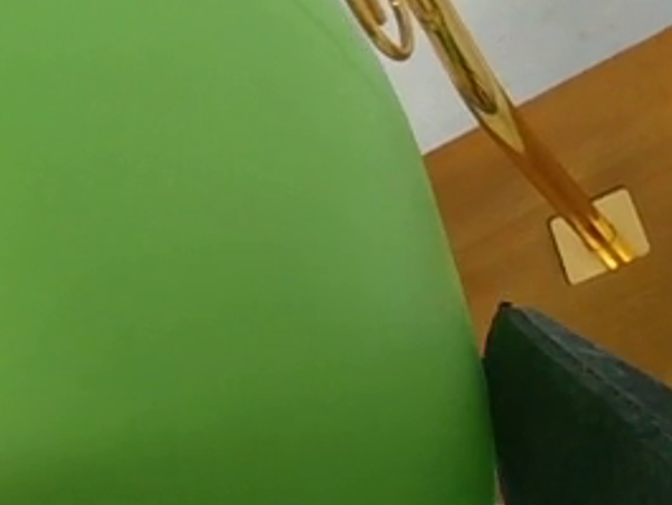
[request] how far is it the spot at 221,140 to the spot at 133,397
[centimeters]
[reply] Approximately 2.4cm
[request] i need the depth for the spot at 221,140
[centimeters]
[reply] Approximately 9.4cm
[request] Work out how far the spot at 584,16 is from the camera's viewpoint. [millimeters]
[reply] Approximately 404mm
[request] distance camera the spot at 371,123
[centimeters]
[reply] Approximately 10.8cm
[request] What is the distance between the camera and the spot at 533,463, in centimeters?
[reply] Approximately 13.3cm
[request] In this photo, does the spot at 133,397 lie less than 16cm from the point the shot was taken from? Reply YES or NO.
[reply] YES
